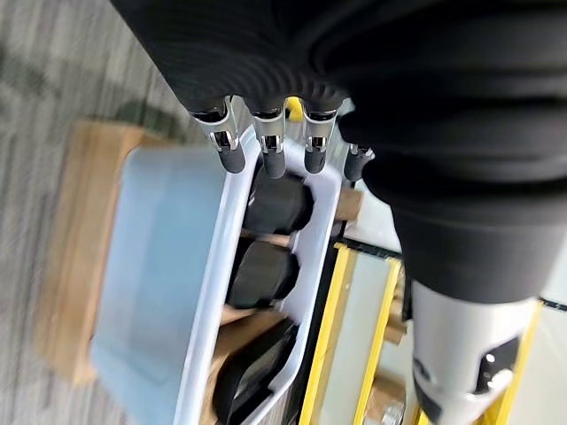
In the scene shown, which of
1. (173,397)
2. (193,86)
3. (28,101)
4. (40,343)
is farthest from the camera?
(40,343)

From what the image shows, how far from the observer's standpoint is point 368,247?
1.686 metres

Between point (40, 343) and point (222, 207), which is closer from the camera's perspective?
point (222, 207)

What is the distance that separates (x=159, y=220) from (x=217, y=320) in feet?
0.559

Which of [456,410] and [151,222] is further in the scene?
[151,222]

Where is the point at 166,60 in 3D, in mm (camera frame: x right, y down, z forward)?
(-34, -47, 78)

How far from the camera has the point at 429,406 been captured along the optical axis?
7.7cm

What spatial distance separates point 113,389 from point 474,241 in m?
0.564

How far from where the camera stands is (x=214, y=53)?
0.071 metres

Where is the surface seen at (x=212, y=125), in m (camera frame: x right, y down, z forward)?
(-0.035, -0.047, 0.126)

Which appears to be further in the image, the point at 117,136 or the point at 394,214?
the point at 117,136

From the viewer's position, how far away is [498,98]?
0.044m

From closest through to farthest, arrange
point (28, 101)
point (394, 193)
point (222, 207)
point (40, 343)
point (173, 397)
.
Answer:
point (394, 193)
point (222, 207)
point (173, 397)
point (28, 101)
point (40, 343)

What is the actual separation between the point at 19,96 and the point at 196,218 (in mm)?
360

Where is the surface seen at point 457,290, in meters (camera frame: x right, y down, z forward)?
(0.036, 0.013, 0.060)

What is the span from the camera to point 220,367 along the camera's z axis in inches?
17.14

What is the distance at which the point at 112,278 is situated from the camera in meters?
0.449

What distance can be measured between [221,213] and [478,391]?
0.277 meters

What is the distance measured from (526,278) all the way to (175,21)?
0.302 feet

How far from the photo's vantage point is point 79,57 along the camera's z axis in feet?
1.547

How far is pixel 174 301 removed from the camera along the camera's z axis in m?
0.369

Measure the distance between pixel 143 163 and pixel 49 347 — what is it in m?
0.386

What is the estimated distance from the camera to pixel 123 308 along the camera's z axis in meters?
0.431
